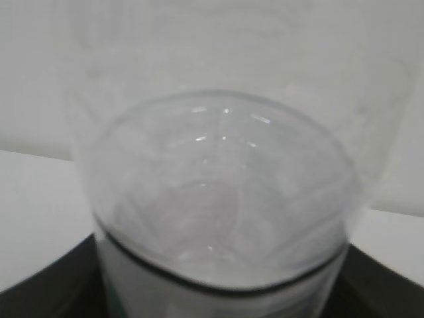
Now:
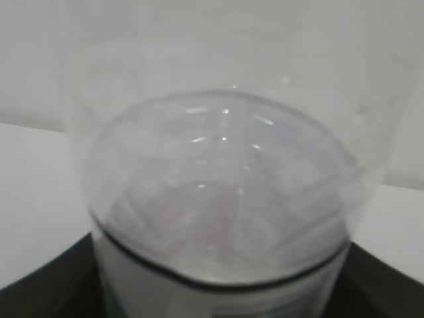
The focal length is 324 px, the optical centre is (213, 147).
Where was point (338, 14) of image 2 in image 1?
[303, 77]
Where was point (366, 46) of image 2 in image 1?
[325, 100]
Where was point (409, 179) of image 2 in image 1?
[368, 201]
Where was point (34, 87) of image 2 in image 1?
[65, 127]
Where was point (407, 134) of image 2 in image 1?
[362, 165]
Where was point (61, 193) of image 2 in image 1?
[91, 213]
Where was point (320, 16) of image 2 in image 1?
[290, 79]
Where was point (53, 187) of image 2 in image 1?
[85, 209]
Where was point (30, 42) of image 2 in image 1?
[65, 93]
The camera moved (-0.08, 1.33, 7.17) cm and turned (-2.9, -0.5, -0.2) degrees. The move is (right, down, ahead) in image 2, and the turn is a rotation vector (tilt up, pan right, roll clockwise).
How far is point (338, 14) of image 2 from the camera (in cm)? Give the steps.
Match in image 1: (303, 77)
Lens distortion: small
Corrected for the turn = (303, 77) rotated by (2.9, 0.5, 0.2) degrees = (307, 60)
Disparity in y = 60 - 14 = 46 px
Pixels from centre = 60 - 147 = -87 px
Depth = (focal length * move down - pixels from centre * move ahead) / disparity = (324 * 1.33 - (-87) * 7.17) / 46 = (430.92 - (-623.79)) / 46 = 1054.71 / 46 = 22.9 cm
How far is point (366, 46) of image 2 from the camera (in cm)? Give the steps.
Match in image 1: (325, 100)
Lens distortion: small
Corrected for the turn = (325, 100) rotated by (2.9, 0.5, 0.2) degrees = (329, 83)
Disparity in x = 329 - 366 = -37 px
Pixels from centre = 329 - 213 = 116 px
Depth = (focal length * move right - pixels from centre * move ahead) / disparity = (324 * (-0.08) - 116 * 7.17) / (-37) = (-25.92 - 831.72) / (-37) = -857.64 / (-37) = 23.2 cm
